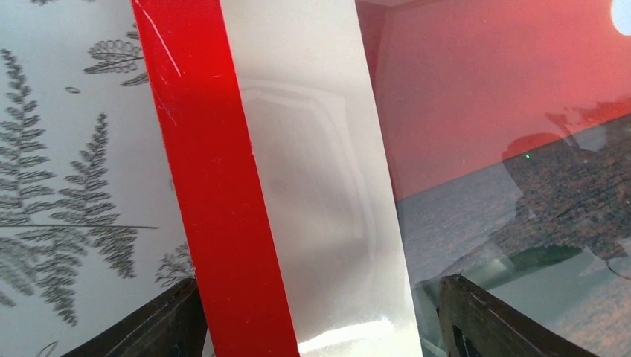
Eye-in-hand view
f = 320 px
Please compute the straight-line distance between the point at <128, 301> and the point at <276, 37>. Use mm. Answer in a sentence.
The segment joining the point at <128, 301> and the point at <276, 37> has a length of 98 millimeters.
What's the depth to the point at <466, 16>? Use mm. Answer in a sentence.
As far as I can tell, the point at <466, 16> is 134 millimeters from the camera.
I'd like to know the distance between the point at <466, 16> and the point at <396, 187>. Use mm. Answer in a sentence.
The point at <466, 16> and the point at <396, 187> sit about 79 millimeters from each other.
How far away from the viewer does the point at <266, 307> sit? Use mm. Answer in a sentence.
The point at <266, 307> sits 83 millimeters from the camera.
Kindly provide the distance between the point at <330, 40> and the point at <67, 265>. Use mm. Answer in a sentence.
Between the point at <330, 40> and the point at <67, 265>, the distance is 111 millimeters.
